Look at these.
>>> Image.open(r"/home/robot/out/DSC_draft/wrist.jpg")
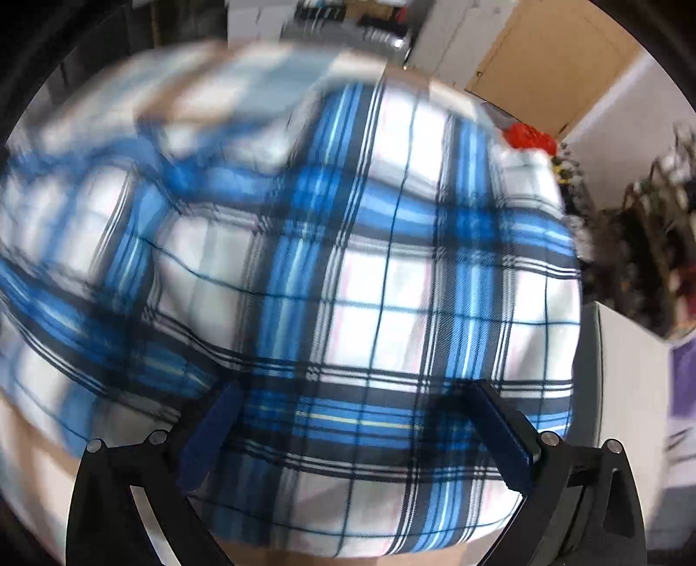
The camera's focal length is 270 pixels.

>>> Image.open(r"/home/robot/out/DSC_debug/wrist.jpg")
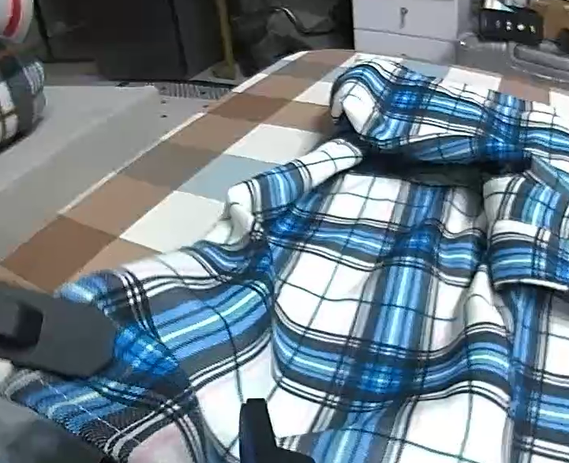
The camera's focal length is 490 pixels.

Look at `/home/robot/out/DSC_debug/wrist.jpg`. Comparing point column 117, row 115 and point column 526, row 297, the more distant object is point column 117, row 115.
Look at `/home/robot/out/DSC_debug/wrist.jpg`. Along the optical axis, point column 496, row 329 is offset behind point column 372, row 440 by 0.042 meters.
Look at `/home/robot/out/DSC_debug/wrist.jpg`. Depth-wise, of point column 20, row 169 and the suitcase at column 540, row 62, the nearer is point column 20, row 169.
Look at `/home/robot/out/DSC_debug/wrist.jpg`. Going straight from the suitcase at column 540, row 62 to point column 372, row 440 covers 1.156 meters.
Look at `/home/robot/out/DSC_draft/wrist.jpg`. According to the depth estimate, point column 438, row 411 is 0.103 meters from the camera.
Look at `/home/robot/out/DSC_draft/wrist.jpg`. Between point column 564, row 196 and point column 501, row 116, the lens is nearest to point column 564, row 196.
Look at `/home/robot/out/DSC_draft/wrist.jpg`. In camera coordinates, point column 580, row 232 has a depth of 0.827 meters.
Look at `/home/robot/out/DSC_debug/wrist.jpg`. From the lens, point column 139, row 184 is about 0.389 meters away.
